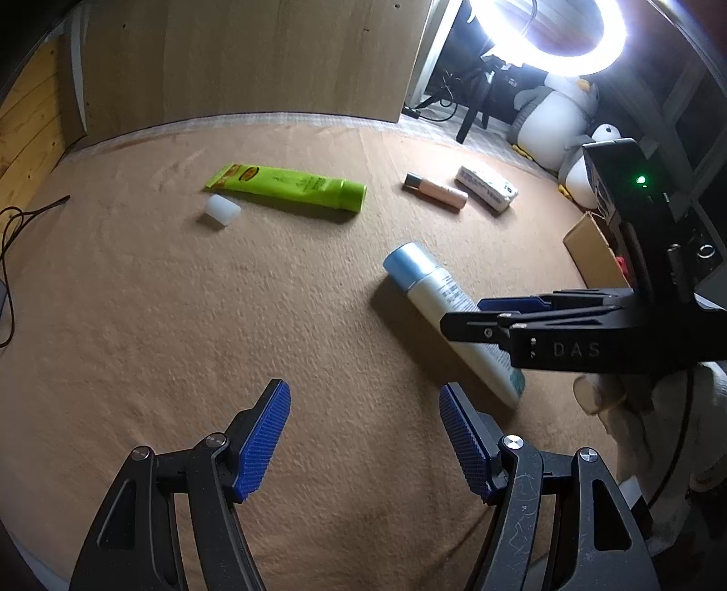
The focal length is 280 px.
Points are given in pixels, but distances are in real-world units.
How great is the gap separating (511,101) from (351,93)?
396 mm

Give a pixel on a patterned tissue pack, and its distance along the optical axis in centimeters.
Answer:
(486, 187), 29.5 centimeters

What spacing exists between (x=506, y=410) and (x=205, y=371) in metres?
0.217

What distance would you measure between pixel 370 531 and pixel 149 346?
18.6 centimetres

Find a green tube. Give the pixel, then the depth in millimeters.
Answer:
(291,186), 227 millimeters

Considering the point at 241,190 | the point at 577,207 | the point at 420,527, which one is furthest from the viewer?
the point at 577,207

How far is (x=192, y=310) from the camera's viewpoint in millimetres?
169

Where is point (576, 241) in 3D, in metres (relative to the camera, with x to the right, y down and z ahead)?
(0.299, -0.098, 0.304)

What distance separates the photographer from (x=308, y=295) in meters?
0.196

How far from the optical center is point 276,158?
264 mm

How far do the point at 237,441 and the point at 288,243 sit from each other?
0.168 metres

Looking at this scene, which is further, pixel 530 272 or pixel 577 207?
pixel 577 207

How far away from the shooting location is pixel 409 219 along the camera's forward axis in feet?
0.849

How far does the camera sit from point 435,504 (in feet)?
0.474

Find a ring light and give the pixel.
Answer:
[545, 45]

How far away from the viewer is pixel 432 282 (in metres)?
0.186

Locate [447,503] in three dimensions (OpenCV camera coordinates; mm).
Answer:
(54, 127, 146)

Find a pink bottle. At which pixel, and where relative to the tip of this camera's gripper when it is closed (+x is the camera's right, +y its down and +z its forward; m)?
(436, 190), offset (0.077, -0.163, 0.144)

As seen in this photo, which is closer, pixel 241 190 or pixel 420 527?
pixel 420 527

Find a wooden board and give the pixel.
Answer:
(250, 59)

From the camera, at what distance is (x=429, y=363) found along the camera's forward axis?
0.631 ft

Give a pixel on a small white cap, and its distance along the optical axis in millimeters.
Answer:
[221, 210], 202 millimeters

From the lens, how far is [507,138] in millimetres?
495
